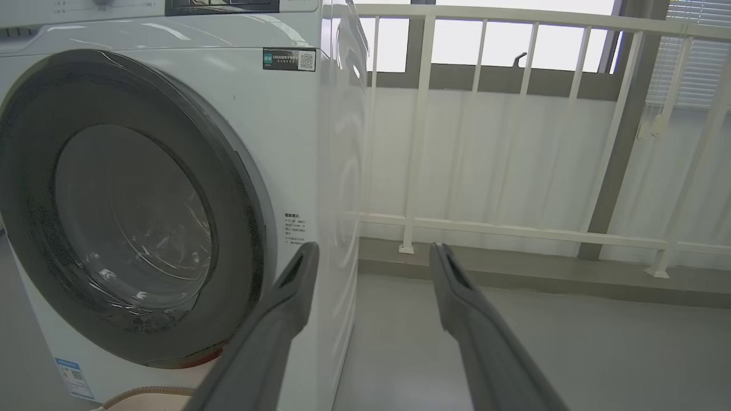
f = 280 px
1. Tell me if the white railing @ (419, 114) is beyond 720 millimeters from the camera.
Yes
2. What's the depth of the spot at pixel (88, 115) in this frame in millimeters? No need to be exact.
365 millimeters
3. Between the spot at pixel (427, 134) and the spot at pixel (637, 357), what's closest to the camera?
The spot at pixel (637, 357)
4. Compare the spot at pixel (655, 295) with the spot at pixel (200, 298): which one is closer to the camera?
The spot at pixel (200, 298)
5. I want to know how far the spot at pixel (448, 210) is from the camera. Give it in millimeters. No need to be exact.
1313 millimeters
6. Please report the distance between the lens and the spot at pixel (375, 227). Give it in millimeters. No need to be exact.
1381 millimeters
